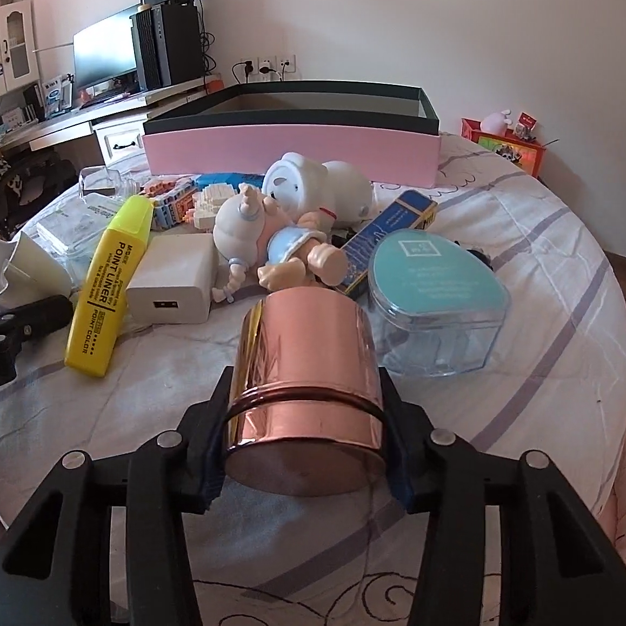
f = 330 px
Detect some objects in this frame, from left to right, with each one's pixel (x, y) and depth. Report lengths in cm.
clear plastic container: [73, 231], 17.3 cm
yellow highlighter: [100, 308], 13.3 cm
computer monitor: [104, 51], 109.7 cm
black computer tower: [144, 33], 88.0 cm
white power adapter: [173, 282], 14.2 cm
black computer tower: [177, 30], 94.2 cm
baby doll figurine: [251, 230], 15.4 cm
white ceramic figurine: [323, 197], 17.2 cm
pink and black box: [390, 133], 22.9 cm
blue rectangular box: [412, 209], 16.7 cm
clear plastic container: [435, 309], 10.2 cm

